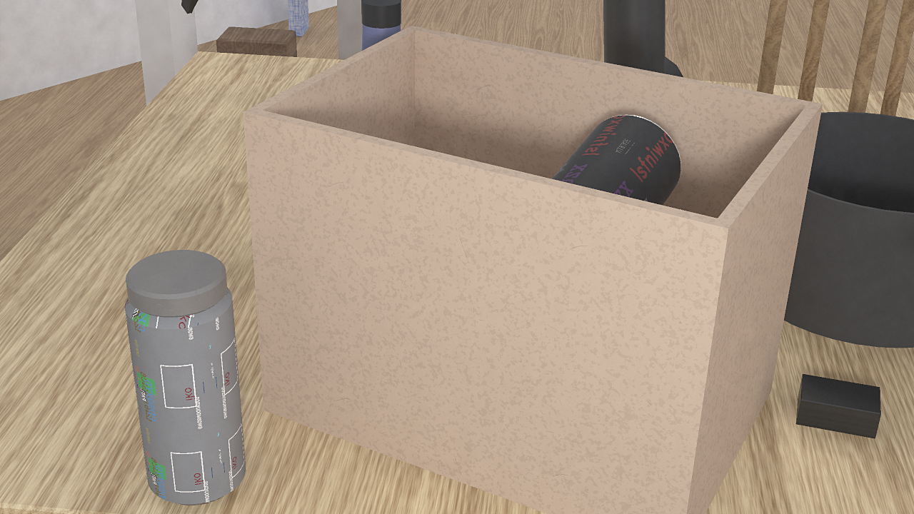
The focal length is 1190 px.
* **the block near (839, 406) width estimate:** 0.036 metres
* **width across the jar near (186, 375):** 0.059 metres
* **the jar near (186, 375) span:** 0.156 metres
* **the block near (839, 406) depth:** 0.801 metres
